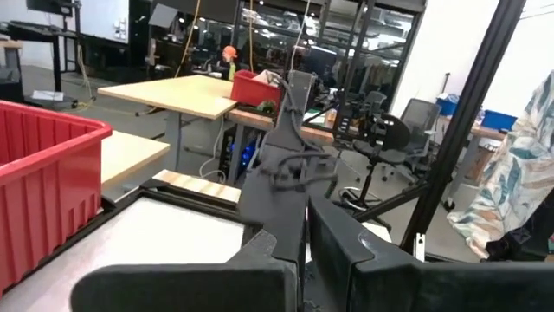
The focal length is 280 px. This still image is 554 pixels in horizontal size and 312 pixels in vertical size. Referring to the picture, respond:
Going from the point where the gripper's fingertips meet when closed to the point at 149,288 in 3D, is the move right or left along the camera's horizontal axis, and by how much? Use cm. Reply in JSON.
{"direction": "left", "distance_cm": 2.7}

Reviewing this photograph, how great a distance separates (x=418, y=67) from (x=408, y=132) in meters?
2.668

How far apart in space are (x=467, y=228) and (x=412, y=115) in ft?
5.387

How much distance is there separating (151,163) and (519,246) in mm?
1099

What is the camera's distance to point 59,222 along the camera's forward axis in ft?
1.679

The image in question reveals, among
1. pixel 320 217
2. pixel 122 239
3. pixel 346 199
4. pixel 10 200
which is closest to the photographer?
pixel 320 217

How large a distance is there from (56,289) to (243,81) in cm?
195.7

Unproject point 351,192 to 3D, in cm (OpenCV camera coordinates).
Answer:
(81.2, 38.2, 315.3)

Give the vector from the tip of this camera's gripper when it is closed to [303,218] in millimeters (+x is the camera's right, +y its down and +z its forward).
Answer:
(-3, -1, -26)

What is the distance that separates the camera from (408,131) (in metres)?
2.207

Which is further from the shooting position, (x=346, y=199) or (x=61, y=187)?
(x=346, y=199)

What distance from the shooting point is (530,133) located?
280.4cm

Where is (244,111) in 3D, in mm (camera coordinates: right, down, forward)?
(-270, -363, 2151)

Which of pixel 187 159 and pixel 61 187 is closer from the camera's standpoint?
pixel 61 187

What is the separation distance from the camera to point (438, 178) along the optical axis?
64.3 centimetres

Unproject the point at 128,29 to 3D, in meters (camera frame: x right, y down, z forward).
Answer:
(-2.191, -1.867, 4.022)

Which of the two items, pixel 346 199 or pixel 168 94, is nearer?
pixel 168 94

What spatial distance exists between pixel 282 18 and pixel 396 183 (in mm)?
2840

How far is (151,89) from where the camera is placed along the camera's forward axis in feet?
6.769

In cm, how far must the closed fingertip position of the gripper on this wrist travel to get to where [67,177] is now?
55.7

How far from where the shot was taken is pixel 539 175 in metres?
2.502

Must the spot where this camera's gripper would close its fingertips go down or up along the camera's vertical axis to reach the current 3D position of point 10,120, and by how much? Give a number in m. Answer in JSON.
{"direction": "up", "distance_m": 0.102}

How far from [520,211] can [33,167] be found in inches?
135.82

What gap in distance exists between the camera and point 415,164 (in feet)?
14.291

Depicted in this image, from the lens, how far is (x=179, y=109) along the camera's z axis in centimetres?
175.5

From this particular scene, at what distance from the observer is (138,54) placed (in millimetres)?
4144

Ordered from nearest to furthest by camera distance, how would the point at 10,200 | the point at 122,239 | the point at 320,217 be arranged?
the point at 320,217 → the point at 10,200 → the point at 122,239
